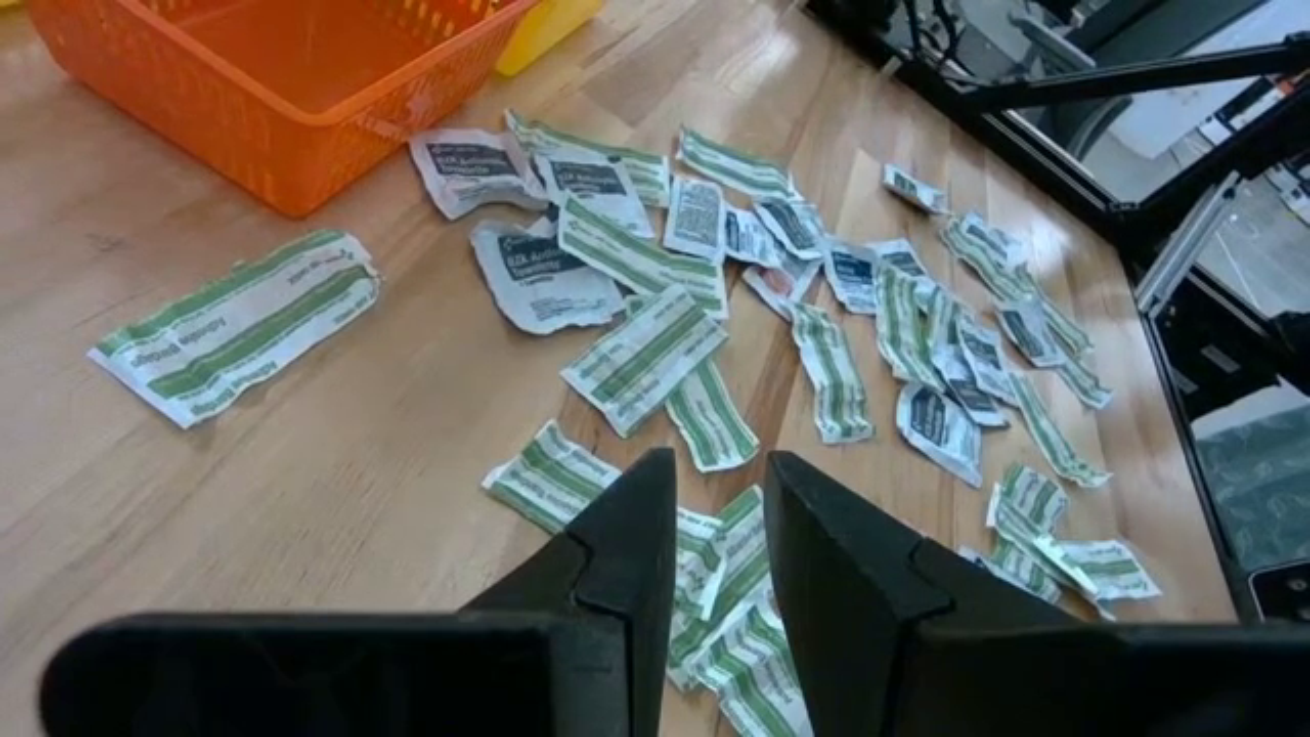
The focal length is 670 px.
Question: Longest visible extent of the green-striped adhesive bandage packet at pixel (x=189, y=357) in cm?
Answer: 8.2

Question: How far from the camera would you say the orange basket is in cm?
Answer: 19.0

